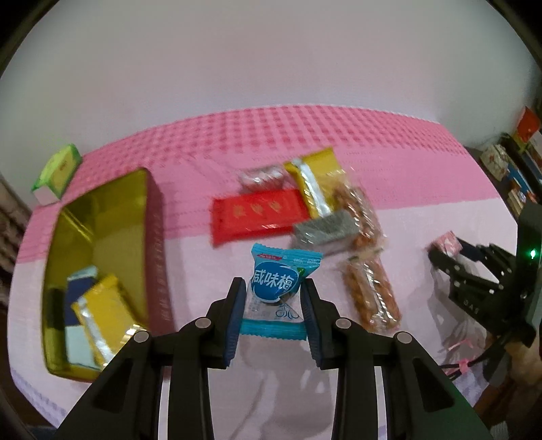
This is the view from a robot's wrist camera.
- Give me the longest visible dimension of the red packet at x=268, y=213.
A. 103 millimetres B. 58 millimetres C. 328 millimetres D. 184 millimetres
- A
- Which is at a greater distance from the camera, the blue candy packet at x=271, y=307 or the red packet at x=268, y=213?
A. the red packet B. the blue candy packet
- A
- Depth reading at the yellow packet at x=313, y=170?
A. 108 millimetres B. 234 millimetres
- B
